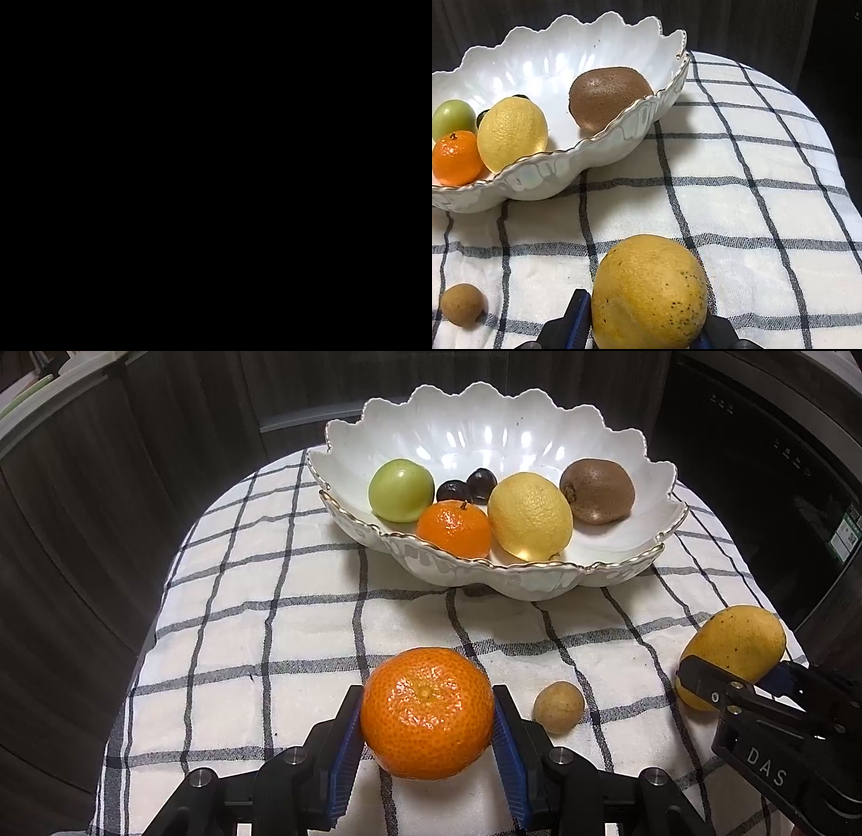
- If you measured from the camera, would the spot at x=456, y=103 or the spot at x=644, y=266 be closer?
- The spot at x=644, y=266
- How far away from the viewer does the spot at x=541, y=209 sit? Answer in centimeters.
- 18.4 cm
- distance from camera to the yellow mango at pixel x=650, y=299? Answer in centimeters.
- 8.0 cm
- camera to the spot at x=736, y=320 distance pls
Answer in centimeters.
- 12.6 cm
